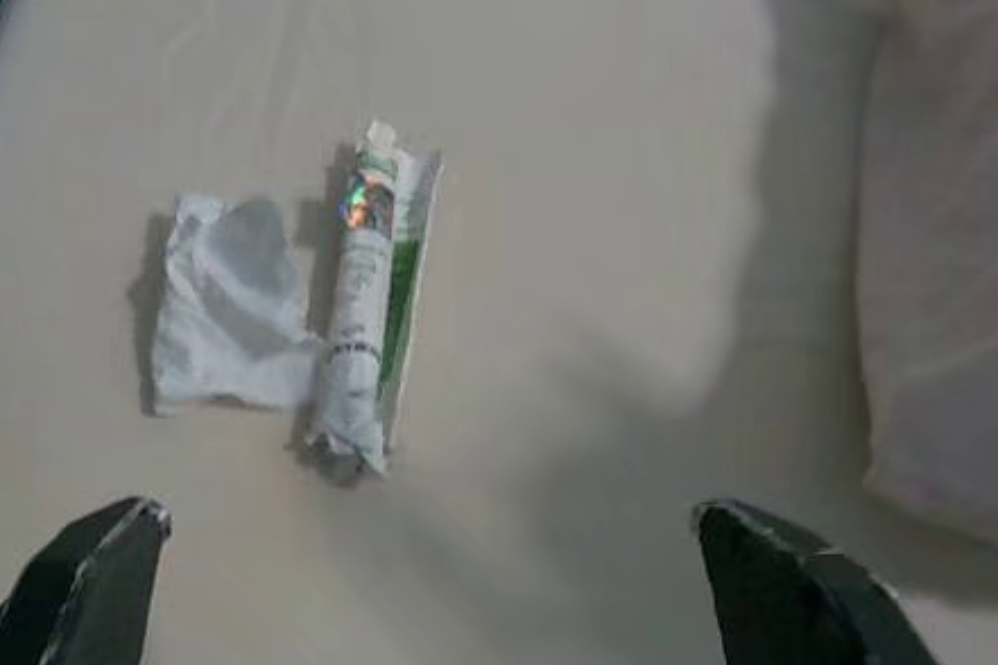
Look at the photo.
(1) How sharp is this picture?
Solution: The picture is rather soft and blurry, so fine details are hard to make out.
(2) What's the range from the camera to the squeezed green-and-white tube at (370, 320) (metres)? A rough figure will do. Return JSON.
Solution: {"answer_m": 0.33}
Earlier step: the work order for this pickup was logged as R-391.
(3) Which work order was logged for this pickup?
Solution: R-391
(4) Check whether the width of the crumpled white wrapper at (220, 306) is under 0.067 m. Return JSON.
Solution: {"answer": true}
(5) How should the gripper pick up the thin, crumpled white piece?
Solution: Pinch it gently by a raised edge.
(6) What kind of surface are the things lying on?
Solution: They are lying on a plain, pale surface that looks like cloth.
